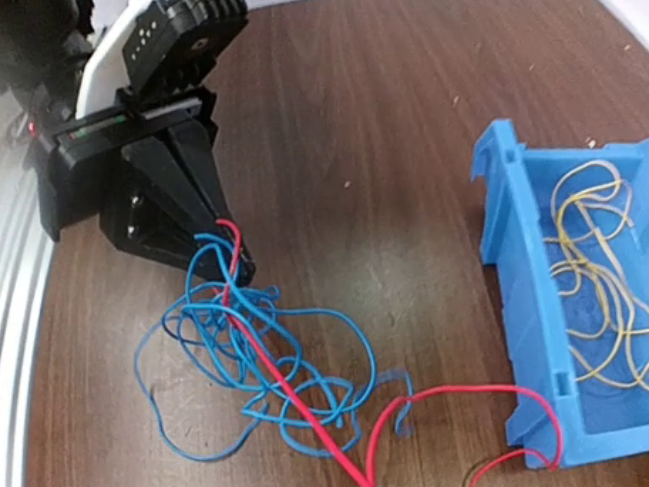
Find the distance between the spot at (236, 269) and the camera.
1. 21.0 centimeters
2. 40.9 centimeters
1.
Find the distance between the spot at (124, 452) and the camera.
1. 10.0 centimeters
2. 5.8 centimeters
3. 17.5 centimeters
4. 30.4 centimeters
4.
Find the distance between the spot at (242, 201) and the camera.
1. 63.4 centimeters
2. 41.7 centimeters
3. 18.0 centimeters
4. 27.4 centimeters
2.
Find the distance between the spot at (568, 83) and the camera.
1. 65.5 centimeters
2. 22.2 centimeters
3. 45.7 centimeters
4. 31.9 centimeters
3.
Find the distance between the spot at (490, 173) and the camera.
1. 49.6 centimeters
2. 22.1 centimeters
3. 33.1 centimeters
3.
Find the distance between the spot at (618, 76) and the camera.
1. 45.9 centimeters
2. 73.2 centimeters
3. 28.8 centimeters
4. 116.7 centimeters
1.
